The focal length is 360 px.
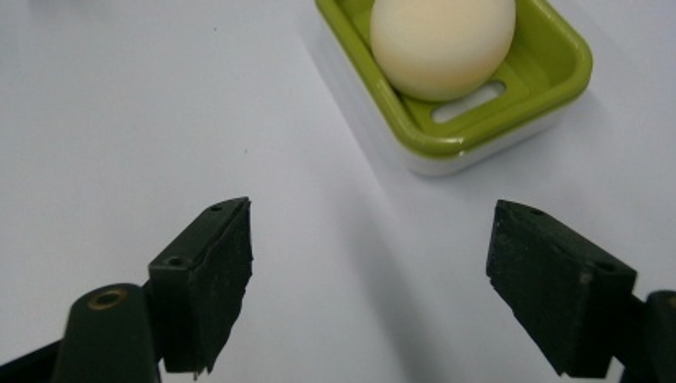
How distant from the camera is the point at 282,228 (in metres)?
0.18

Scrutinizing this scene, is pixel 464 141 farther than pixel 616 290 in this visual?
Yes

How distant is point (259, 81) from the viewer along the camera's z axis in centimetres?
21.3

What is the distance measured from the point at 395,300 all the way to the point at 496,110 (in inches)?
4.11

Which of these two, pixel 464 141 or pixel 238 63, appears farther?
pixel 238 63

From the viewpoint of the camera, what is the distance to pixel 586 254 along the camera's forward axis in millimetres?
70

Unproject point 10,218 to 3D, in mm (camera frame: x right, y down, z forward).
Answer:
(-191, 16, 204)

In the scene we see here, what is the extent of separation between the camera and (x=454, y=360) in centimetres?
15.0

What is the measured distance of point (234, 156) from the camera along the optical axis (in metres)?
0.20

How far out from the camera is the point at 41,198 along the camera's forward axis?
0.21 meters

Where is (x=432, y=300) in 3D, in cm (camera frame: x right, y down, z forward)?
(4.3, 4.9, 15.9)

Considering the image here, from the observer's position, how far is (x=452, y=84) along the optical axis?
165 millimetres

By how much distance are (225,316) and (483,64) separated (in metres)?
0.15

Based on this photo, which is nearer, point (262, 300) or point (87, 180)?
point (262, 300)

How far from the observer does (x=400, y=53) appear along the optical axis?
0.16 m

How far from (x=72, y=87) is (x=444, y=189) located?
245 mm

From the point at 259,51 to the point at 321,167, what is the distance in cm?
9.1
